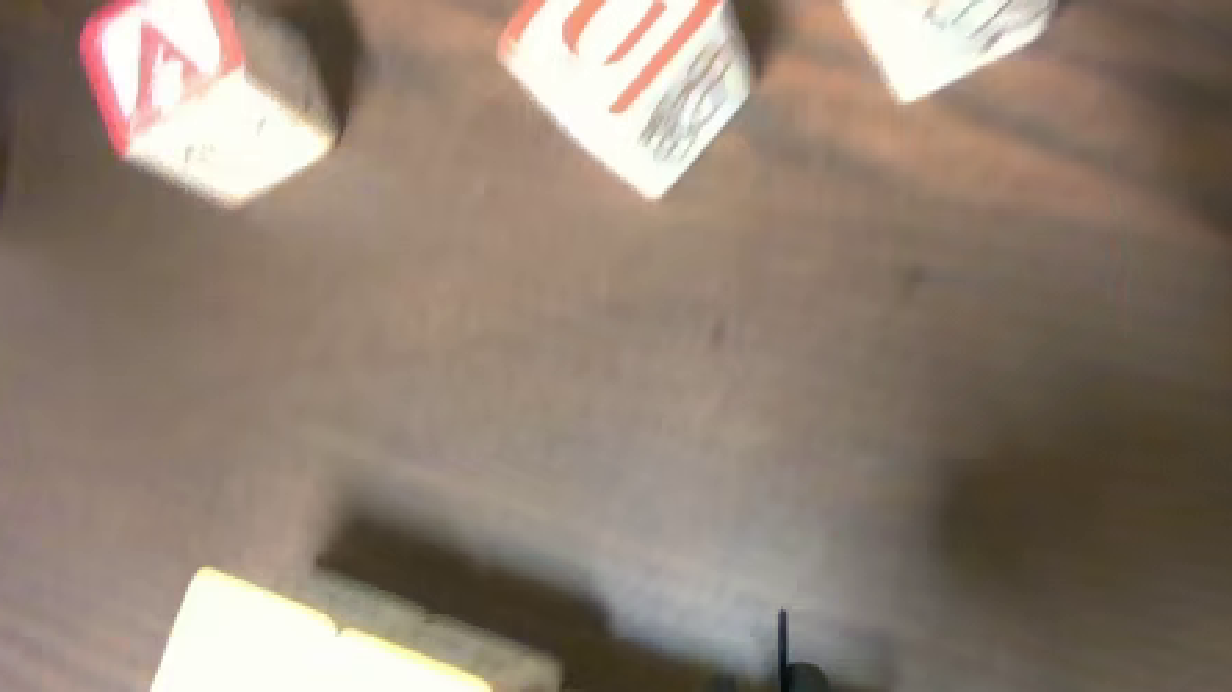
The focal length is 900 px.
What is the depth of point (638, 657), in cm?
16.4
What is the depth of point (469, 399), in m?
0.177
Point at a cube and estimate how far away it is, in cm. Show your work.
Location: (200, 67)
Edges: (112, 143), (291, 33)
Apparent span = sqrt((291 - 112)^2 + (143 - 33)^2) = 210 px
True span: about 4.1 cm
Depth = focal length * true span / apparent span = 900 * 4.1 / 210 = 17.6 cm
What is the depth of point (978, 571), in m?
0.155
